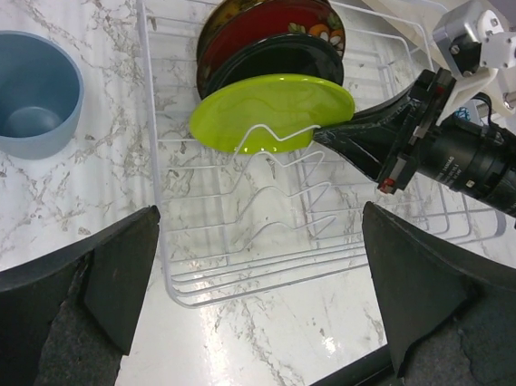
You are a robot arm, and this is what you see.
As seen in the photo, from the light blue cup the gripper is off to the right.
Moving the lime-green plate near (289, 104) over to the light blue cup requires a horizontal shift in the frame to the left.
